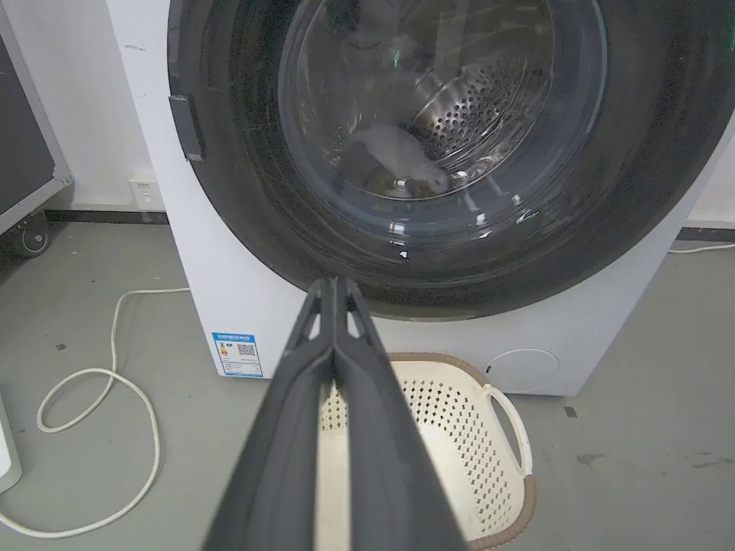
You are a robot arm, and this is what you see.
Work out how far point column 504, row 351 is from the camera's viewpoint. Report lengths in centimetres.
I'd estimate 58.4 centimetres.
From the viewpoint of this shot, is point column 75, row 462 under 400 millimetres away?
nope
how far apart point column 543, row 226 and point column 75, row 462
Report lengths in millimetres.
Just about 749 millimetres.
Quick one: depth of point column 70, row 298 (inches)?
Depth: 33.2 inches.
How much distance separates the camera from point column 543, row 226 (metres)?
Estimated at 0.406 metres.
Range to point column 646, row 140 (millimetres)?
Maybe 340 millimetres.
